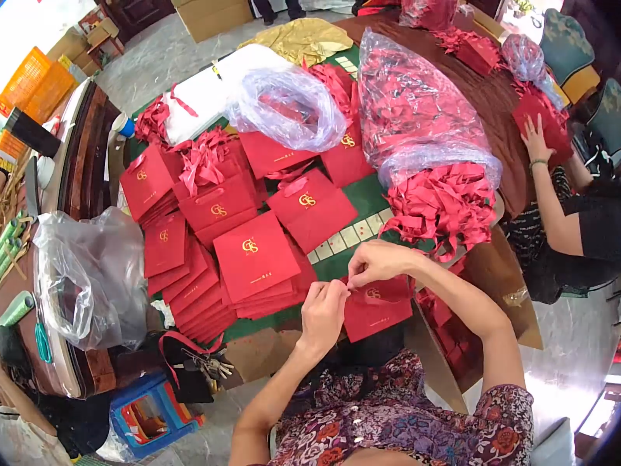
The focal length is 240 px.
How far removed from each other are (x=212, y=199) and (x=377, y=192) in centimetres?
34.4

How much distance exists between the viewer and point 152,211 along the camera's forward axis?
47.0cm

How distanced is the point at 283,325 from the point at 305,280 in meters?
0.11

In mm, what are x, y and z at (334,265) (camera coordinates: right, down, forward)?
(50, 67, 493)

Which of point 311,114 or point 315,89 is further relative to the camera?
point 311,114

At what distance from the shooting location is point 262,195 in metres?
0.53

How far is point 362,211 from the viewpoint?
50.3cm

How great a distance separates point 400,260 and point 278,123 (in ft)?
1.08

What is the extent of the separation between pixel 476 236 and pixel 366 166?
0.30 metres

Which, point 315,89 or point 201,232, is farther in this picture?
point 201,232

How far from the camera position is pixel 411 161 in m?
0.40

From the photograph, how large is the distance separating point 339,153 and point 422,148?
182 millimetres

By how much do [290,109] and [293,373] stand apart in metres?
0.50

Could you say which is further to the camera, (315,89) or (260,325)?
(260,325)

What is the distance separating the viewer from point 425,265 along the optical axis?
0.33m

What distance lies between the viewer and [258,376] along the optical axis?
44.8 cm

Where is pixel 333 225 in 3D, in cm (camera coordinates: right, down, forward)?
(4.7, -1.6, 49.5)

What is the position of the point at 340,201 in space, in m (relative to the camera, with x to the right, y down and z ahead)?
(0.065, -0.066, 0.505)

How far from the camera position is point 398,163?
1.353ft

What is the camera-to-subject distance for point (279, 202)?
48.7 centimetres

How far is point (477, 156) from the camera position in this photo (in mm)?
372
